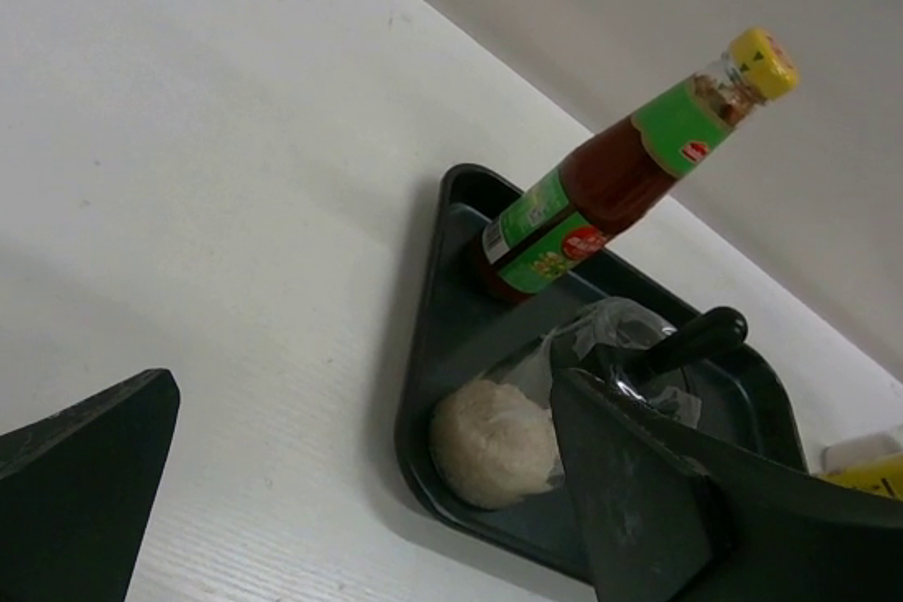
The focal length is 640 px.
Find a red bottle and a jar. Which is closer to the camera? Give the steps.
Red bottle: at (592, 188), depth ≈ 33.3 cm
Jar: at (498, 439), depth ≈ 29.0 cm
Comparison: 29.0 < 33.3
Closer to the camera: jar
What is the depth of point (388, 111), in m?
0.435
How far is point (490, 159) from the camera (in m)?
0.475
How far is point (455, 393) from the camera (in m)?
0.322
